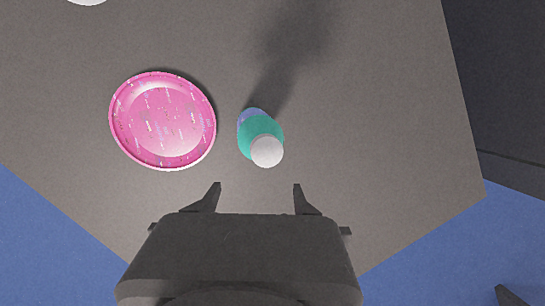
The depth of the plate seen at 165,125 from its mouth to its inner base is 1.1 cm.
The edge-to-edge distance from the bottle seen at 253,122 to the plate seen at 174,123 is 3.1 cm.
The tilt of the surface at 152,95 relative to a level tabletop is 0 degrees.
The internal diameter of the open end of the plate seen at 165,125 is 13.9 cm.
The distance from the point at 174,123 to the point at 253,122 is 16.3 cm.
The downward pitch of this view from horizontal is 70 degrees.
